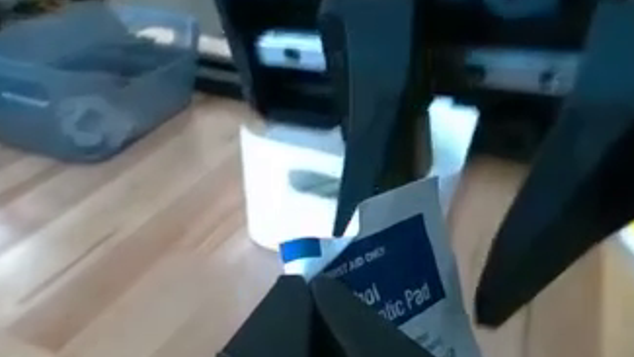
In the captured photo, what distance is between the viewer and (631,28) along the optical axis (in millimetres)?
144

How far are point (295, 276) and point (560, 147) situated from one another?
0.068 m

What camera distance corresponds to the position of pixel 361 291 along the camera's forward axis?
4.62 inches

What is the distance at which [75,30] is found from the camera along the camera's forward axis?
642 millimetres

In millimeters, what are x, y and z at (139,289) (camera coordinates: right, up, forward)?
(-109, -68, 376)

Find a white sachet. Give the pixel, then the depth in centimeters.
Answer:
(396, 279), 12.4 centimeters

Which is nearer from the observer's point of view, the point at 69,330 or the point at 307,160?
the point at 69,330

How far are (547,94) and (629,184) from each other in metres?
0.037

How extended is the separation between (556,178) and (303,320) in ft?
0.241

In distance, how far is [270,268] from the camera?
41.1 cm

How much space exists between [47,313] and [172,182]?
17.3 cm

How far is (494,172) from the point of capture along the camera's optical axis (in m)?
0.571

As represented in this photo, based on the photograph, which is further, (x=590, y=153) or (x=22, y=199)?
(x=22, y=199)

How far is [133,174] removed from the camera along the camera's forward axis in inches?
19.93

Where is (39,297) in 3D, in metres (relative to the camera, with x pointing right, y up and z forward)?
(-0.165, -0.071, 0.360)

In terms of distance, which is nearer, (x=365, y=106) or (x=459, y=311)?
(x=459, y=311)

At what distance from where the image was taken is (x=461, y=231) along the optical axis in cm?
47.6

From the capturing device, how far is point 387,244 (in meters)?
0.124
